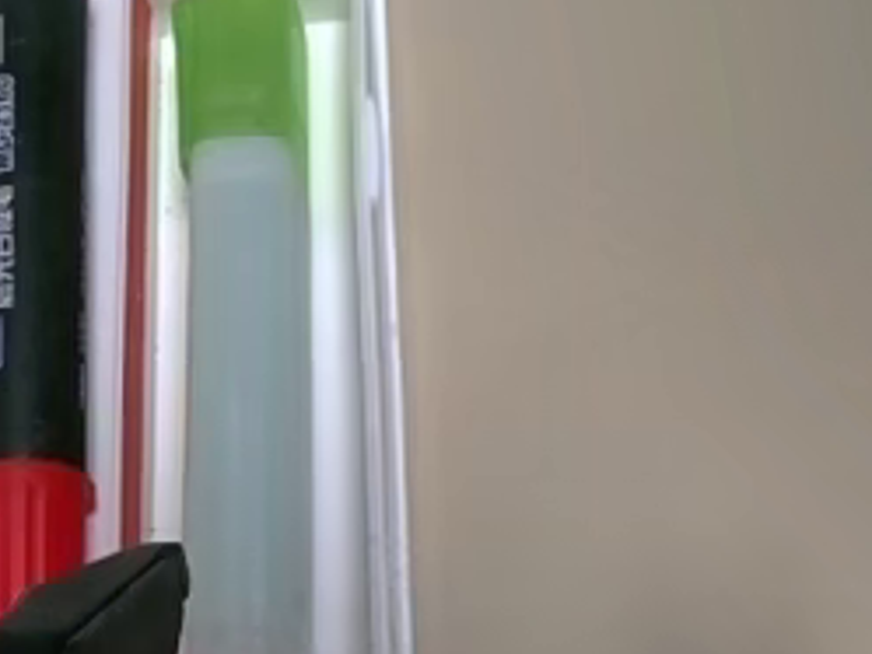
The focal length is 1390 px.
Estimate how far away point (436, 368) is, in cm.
21.2
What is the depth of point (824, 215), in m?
0.217
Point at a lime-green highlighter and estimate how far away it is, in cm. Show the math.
Position in the image: (243, 64)
Opposite edges: (190, 329), (309, 327)
Apparent size = √((309 - 190)² + (329 - 327)²) = 119 px
True size ≈ 1.7 cm
Distance = focal length · true size / apparent size = 1390 · 1.7 / 119 = 19.9 cm
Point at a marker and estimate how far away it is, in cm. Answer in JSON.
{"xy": [26, 484], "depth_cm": 19.3}
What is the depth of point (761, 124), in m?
0.223
